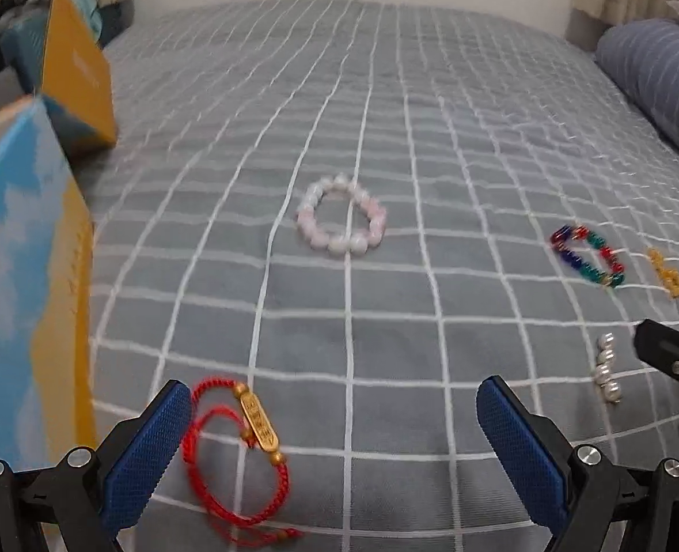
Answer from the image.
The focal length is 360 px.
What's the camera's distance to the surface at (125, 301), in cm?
Roughly 19.1 centimeters from the viewpoint.

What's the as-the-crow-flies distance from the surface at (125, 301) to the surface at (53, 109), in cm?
Straight line: 16.3 centimeters.

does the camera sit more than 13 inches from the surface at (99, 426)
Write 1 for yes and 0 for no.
0

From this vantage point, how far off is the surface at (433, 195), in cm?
Approximately 27.1 centimeters.

